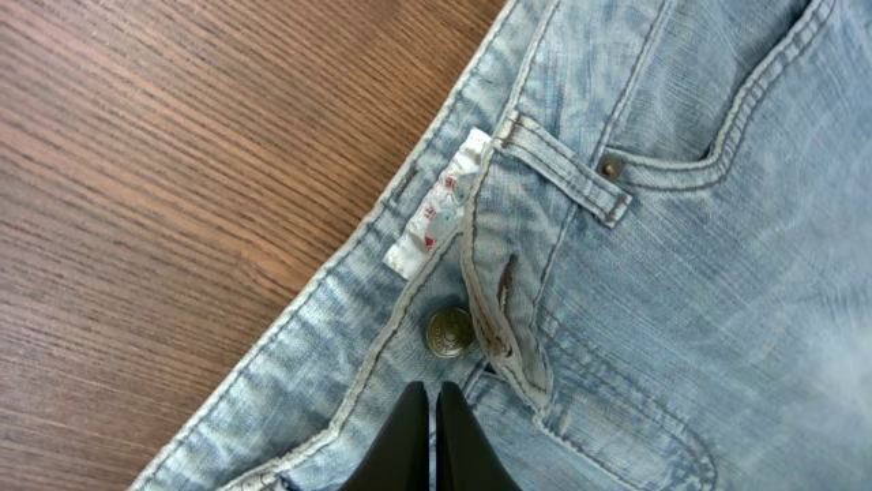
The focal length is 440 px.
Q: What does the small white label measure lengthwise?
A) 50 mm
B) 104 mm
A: A
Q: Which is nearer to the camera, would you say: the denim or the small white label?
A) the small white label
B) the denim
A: A
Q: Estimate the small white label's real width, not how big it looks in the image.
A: 12 mm
